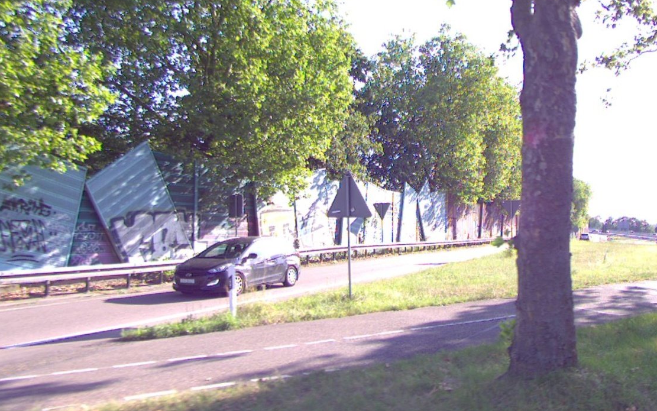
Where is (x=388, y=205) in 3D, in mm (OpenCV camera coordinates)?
(4094, -9, 39332)

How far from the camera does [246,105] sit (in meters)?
20.5

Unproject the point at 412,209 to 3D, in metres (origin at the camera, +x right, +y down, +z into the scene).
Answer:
(6.23, 0.30, 42.91)

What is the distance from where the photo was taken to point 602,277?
1710cm

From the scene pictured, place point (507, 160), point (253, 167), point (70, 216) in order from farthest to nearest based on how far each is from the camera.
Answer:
1. point (507, 160)
2. point (253, 167)
3. point (70, 216)

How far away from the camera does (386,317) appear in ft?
35.4

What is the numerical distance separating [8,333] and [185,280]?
5948mm

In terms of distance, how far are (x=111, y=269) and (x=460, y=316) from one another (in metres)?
10.8

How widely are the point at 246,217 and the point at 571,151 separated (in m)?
21.5

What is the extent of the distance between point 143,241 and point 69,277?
2.83 meters

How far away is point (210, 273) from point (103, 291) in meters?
3.49

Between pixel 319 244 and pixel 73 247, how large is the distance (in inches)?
477

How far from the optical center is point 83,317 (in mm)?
11758

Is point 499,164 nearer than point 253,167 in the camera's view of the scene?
No

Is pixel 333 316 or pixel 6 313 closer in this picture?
pixel 333 316

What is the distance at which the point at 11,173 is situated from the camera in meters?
14.9

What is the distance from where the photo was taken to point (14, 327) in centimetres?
1047

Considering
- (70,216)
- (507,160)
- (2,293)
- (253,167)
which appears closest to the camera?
(2,293)

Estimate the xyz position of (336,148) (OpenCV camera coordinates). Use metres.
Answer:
(0.49, -2.89, 31.22)

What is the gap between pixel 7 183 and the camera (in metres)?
15.8

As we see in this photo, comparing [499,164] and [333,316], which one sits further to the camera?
[499,164]

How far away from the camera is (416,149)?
45.5 meters

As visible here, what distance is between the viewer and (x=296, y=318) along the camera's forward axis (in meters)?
11.0
